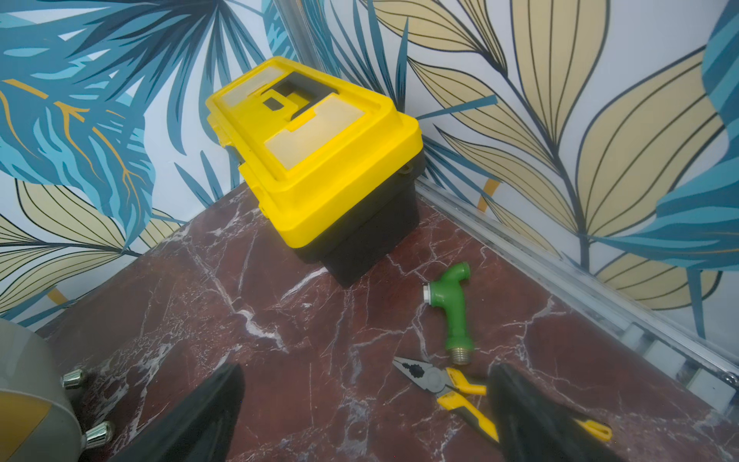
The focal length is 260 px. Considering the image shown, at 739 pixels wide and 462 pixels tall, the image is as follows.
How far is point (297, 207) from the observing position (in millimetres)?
231

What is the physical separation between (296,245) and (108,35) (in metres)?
0.48

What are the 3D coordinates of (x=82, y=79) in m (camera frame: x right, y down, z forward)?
(-0.448, -0.221, 0.413)

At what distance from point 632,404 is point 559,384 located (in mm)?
50

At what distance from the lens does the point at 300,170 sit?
0.753ft

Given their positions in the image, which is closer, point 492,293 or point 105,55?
point 492,293

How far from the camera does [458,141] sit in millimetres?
358

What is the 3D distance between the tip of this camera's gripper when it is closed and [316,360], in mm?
246

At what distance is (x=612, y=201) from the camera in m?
0.24

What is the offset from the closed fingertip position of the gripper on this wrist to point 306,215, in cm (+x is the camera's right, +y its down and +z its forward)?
(-5.0, -6.1, 13.4)

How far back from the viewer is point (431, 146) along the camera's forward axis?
0.42m

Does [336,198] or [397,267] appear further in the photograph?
[397,267]

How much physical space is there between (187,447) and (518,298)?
30.7 cm

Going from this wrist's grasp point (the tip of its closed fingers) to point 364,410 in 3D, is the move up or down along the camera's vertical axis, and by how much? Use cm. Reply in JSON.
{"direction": "down", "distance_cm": 12.6}

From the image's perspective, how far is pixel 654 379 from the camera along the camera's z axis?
0.719ft

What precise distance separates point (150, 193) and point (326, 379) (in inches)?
20.35

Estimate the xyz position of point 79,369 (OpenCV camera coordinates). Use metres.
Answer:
(-0.457, 0.213, 0.418)

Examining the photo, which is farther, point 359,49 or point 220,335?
point 359,49

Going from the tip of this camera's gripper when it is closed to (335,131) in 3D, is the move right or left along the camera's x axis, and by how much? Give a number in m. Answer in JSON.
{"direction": "left", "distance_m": 0.027}

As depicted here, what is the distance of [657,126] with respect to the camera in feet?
0.60

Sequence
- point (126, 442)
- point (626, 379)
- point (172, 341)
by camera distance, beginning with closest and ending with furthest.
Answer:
point (626, 379), point (126, 442), point (172, 341)

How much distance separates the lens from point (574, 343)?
0.25 metres

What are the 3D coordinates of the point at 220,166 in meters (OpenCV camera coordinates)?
(-0.322, -0.129, 0.588)

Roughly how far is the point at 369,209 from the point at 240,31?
18.38 inches

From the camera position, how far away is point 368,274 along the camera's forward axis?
0.36m

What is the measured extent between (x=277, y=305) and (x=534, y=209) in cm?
36.5

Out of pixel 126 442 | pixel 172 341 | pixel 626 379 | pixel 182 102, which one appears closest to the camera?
pixel 626 379
